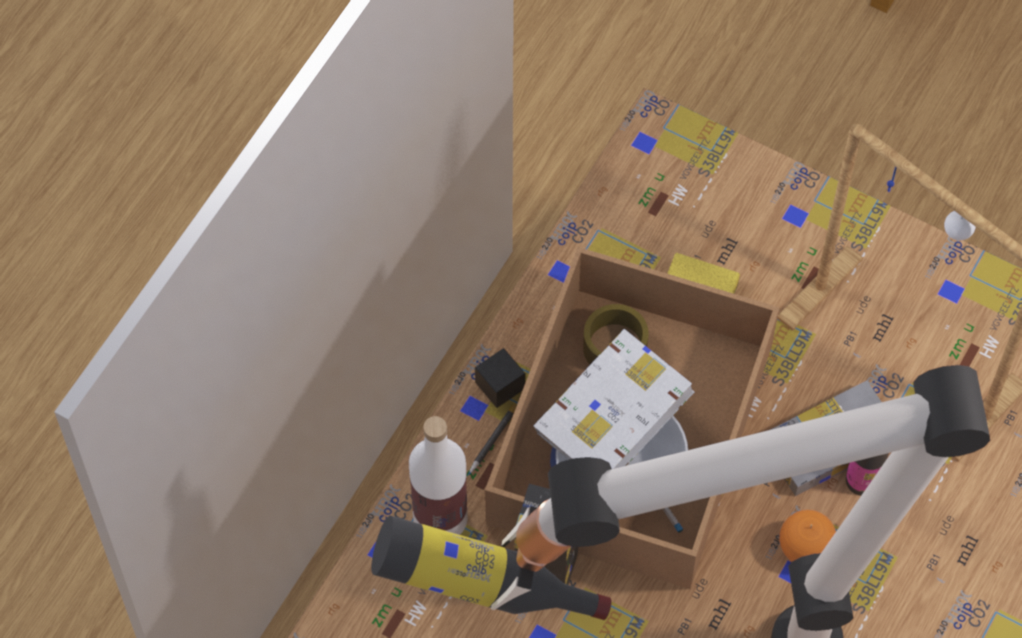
Give me the range from the camera to the pen at pixel column 493, row 438. In m, please.
3.69 m
Give me the range from the camera to the spot at column 463, row 23. In m, please.
3.82 m
Give me the range from the camera to the cube at pixel column 500, row 377. In m, please.
3.69 m
Give me the range from the camera to the bottle at pixel column 438, row 480. In m, please.
3.46 m
